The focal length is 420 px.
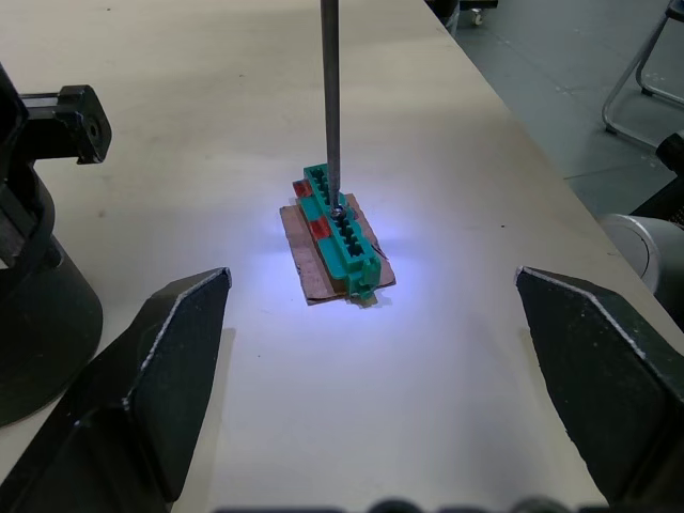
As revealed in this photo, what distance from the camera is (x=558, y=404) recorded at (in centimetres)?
8.3

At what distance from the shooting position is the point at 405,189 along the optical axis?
5.65 inches

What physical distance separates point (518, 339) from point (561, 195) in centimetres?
6.5

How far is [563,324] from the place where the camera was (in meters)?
0.080

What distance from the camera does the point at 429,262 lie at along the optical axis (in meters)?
0.123

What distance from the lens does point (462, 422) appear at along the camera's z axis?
0.305 feet

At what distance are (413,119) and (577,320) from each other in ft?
0.395

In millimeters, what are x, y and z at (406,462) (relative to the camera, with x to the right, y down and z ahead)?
(14, 44, 88)

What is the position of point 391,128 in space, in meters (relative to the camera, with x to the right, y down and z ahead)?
(0.020, -0.051, 0.169)

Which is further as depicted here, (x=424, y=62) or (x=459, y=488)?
(x=424, y=62)

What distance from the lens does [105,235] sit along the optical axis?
0.428ft

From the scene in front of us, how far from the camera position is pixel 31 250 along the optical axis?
0.249 ft

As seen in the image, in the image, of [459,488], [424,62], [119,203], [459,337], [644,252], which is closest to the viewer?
[459,488]

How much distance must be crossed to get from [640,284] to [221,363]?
119mm

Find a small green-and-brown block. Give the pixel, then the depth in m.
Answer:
(339,236), 0.120 m

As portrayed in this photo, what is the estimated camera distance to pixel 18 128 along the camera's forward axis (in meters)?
0.067

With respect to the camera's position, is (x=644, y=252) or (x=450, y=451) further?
(x=644, y=252)

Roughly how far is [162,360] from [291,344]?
0.146 feet
